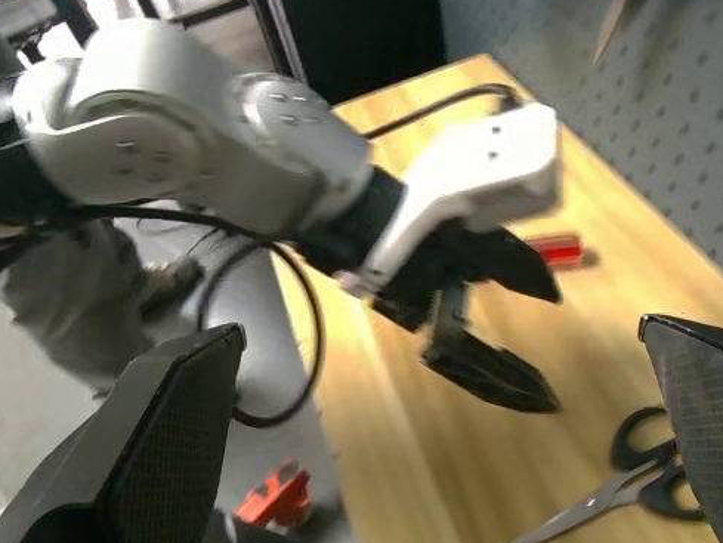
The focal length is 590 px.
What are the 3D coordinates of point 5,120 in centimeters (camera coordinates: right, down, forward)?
(-13.7, -5.8, 23.2)

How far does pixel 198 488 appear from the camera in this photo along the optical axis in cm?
8.3

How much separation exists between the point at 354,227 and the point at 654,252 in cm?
25.7

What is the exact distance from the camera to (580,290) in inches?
15.62

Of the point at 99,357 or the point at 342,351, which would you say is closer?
the point at 342,351

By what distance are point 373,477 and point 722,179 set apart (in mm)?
280

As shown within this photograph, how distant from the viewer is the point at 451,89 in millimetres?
620

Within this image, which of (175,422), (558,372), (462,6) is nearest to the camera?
(175,422)

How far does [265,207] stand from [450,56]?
59.9cm

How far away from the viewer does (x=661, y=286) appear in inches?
15.04

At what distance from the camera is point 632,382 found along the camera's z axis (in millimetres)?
344

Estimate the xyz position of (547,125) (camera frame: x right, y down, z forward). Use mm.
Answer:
(75, -59, 233)

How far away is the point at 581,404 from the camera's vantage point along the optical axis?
0.342 meters

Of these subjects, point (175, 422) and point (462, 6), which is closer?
point (175, 422)

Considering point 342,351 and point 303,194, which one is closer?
point 303,194

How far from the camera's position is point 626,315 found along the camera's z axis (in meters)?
0.374

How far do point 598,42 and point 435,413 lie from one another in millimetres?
293

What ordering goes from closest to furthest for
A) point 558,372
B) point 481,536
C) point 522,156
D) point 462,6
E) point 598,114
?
1. point 522,156
2. point 481,536
3. point 558,372
4. point 598,114
5. point 462,6

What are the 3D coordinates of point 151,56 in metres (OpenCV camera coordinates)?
(-0.075, -0.077, 0.216)

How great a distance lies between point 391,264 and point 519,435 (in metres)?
0.156

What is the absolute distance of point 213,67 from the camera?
230mm

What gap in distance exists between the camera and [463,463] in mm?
337
